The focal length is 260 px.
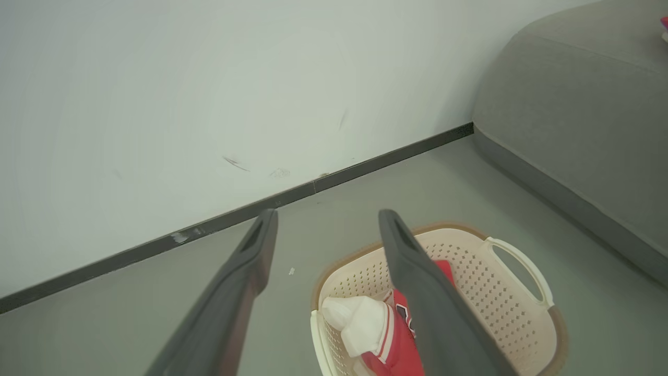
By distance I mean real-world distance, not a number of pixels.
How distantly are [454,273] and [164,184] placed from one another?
586 millimetres

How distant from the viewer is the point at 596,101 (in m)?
0.380

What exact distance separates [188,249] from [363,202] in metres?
0.423

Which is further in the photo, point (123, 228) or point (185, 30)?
point (123, 228)

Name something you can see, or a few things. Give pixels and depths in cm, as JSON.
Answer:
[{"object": "garment", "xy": [404, 339], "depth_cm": 35.4}, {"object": "basket", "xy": [501, 314], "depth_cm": 37.1}]

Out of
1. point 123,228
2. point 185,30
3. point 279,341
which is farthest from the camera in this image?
point 123,228

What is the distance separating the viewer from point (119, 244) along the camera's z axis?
22.02 inches

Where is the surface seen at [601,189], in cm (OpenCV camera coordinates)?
(45.9, 1.6, 40.2)

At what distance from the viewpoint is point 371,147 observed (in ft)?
2.162

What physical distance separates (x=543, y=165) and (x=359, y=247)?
15.93 inches

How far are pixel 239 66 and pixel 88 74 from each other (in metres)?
0.215

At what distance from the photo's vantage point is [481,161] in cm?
69.2

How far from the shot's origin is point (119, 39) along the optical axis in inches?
13.39

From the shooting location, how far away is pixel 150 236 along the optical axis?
57.7 centimetres

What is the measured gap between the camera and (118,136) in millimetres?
420

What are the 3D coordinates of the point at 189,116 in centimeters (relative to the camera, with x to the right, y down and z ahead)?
(-25.1, -11.3, 44.3)

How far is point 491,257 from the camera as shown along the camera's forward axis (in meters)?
0.373

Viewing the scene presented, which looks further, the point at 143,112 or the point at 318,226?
the point at 318,226
